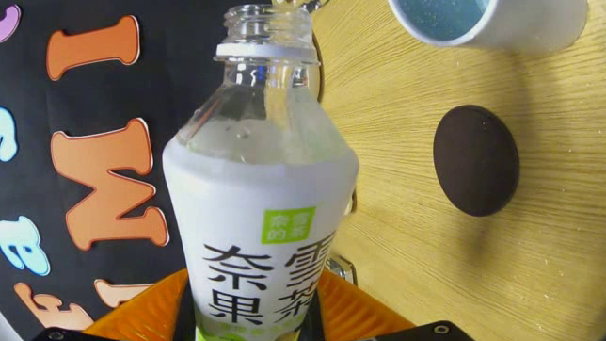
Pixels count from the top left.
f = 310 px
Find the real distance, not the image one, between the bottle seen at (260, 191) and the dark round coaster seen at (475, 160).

About 19.9 cm.

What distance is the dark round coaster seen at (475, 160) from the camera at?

About 20.9 cm.

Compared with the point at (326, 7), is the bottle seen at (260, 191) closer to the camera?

Yes.

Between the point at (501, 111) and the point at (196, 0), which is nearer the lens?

The point at (501, 111).

